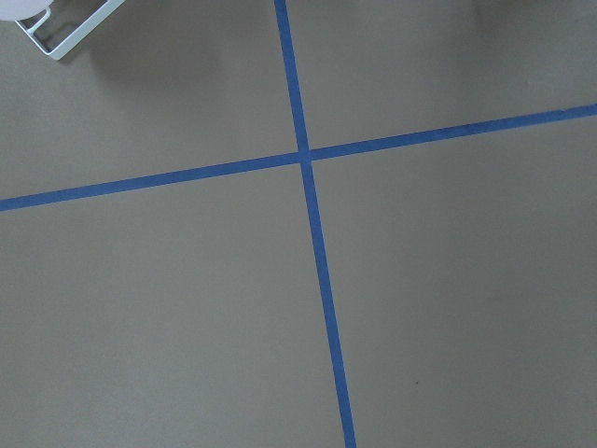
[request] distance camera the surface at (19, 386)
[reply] Its depth is about 39.1cm.
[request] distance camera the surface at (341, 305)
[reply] Its depth is about 38.9cm.
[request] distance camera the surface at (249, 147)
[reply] Its depth is about 38.5cm.
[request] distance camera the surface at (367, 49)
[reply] Its depth is about 38.3cm.
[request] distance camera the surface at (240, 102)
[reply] Its depth is about 38.4cm.
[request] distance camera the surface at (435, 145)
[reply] Its depth is about 38.5cm.
